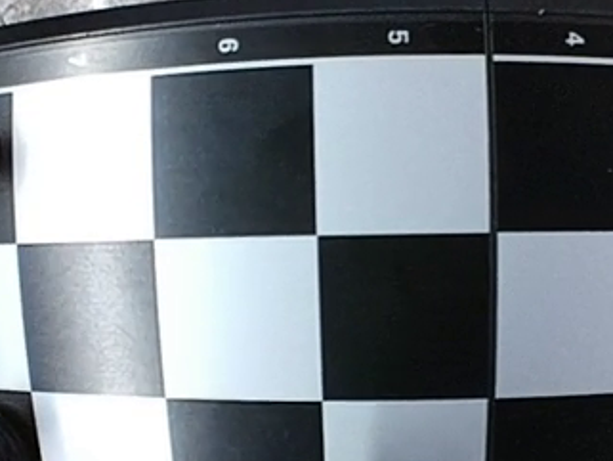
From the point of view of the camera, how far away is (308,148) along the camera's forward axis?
0.119m

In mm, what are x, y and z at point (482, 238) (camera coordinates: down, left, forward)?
(1, -32, 116)

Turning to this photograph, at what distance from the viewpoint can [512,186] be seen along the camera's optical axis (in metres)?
0.115

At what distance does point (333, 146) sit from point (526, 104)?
0.036m

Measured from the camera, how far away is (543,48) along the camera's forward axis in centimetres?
11.2

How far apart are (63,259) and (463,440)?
8.7 cm

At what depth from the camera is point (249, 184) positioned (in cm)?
12.1

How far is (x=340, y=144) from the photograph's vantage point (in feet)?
0.388

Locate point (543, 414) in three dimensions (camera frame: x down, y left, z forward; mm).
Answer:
(35, -45, 116)

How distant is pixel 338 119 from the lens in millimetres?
118

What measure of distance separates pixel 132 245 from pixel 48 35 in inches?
1.86

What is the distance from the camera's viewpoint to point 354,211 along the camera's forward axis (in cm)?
11.9

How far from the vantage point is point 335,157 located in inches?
4.67

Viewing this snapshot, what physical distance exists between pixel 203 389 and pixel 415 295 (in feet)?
0.148

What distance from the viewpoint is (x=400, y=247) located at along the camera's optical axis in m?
0.118

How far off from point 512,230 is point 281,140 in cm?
4.5

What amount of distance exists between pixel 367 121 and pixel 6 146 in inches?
2.92

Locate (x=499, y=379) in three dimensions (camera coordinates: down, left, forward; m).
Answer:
(0.028, -0.036, 0.117)
